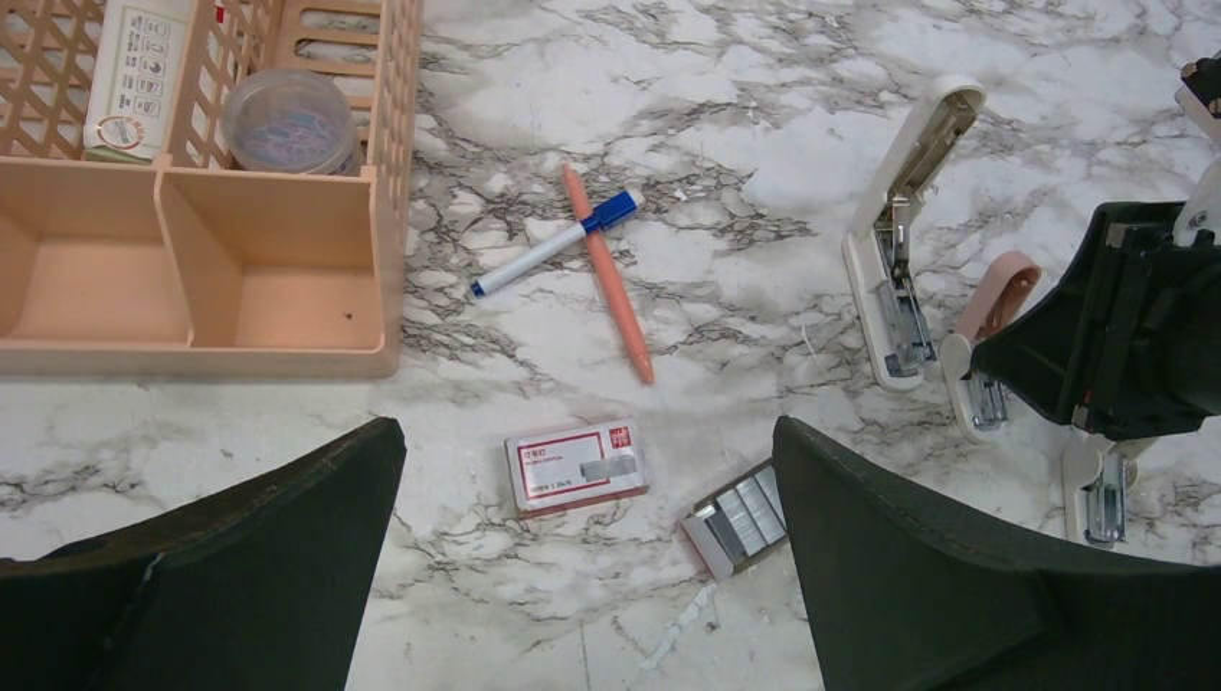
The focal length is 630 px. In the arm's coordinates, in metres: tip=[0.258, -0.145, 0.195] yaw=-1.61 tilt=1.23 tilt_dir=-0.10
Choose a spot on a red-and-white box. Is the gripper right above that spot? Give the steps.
Red-and-white box: pixel (573, 467)
Going straight down, the gripper lands at: (536, 508)
Error right in the image ≈ 0.017 m
Error up in the image ≈ 0.020 m
Image right, in the arm's axes = (cos(yaw), sin(yaw)) = (cos(-1.61), sin(-1.61)) = (-0.039, -0.999)
Image up, in the arm's axes = (-sin(yaw), cos(yaw)) = (0.999, -0.039)
Move = error right × image right + error up × image up = 0.017 × (-0.039, -0.999) + 0.020 × (0.999, -0.039) = (0.019, -0.018) m
Goal = tip + move = (0.258, -0.145) + (0.019, -0.018) = (0.277, -0.163) m
Distance to move = √(0.019² + (-0.018)²) = 0.026 m
Lined up (within 0.02 m)? 0.026 ≥ 0.02, so no
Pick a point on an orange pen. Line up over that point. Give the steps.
Orange pen: pixel (595, 244)
Going straight down, the gripper lands at: (536, 508)
Error right in the image ≈ 0.027 m
Error up in the image ≈ 0.149 m
Image right, in the arm's axes = (cos(yaw), sin(yaw)) = (cos(-1.61), sin(-1.61)) = (-0.039, -0.999)
Image up, in the arm's axes = (-sin(yaw), cos(yaw)) = (0.999, -0.039)
Move = error right × image right + error up × image up = 0.027 × (-0.039, -0.999) + 0.149 × (0.999, -0.039) = (0.148, -0.033) m
Goal = tip + move = (0.258, -0.145) + (0.148, -0.033) = (0.406, -0.178) m
Distance to move = √(0.148² + (-0.033)²) = 0.152 m
Lined up before moving (within 0.02 m)? 0.152 ≥ 0.02, so no
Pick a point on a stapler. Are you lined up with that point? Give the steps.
Stapler: pixel (948, 108)
Going straight down, the gripper lands at: (536, 508)
Error right in the image ≈ 0.191 m
Error up in the image ≈ 0.189 m
Image right, in the arm's axes = (cos(yaw), sin(yaw)) = (cos(-1.61), sin(-1.61)) = (-0.039, -0.999)
Image up, in the arm's axes = (-sin(yaw), cos(yaw)) = (0.999, -0.039)
Move = error right × image right + error up × image up = 0.191 × (-0.039, -0.999) + 0.189 × (0.999, -0.039) = (0.181, -0.198) m
Goal = tip + move = (0.258, -0.145) + (0.181, -0.198) = (0.439, -0.343) m
Distance to move = √(0.181² + (-0.198)²) = 0.268 m
Lined up (within 0.02 m)? 0.268 ≥ 0.02, so no
